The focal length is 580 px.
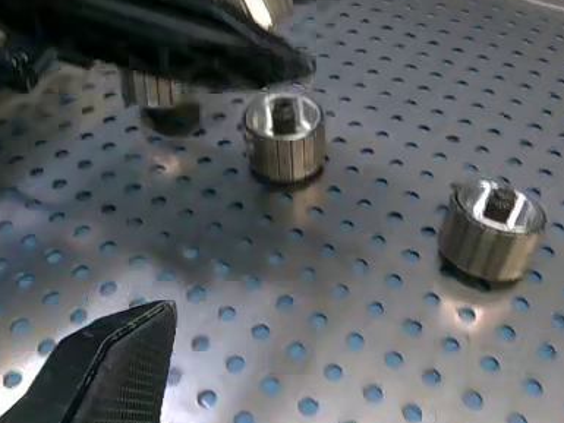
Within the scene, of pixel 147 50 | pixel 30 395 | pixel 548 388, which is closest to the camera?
pixel 30 395

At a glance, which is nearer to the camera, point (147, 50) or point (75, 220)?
point (147, 50)

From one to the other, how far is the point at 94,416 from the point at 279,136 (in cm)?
18.9

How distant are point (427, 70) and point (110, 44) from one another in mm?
201

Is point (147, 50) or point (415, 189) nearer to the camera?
point (147, 50)

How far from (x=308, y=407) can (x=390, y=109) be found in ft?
0.538

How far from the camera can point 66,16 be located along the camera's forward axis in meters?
0.156

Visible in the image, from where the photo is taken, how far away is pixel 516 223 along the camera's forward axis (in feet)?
0.680

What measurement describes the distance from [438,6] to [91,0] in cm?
26.3

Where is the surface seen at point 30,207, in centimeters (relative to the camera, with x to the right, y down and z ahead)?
(-10.9, -0.1, 25.6)

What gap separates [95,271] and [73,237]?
0.86 inches

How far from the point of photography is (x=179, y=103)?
301 mm

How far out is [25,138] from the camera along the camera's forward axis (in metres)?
0.287

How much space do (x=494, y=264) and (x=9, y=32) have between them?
6.92 inches

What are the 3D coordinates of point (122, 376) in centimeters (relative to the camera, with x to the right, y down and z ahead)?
(-2.1, 2.2, 7.7)

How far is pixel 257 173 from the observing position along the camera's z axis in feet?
0.872

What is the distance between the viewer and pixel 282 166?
254mm

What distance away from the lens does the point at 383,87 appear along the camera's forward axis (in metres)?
0.305

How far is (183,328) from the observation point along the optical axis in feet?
0.689

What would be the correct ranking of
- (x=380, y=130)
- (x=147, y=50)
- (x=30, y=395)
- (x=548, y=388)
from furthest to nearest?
(x=380, y=130) > (x=548, y=388) > (x=147, y=50) > (x=30, y=395)

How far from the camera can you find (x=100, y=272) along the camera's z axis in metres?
0.229

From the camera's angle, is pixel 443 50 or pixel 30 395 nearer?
pixel 30 395

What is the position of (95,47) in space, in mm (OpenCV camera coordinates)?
(-50, -44, 162)
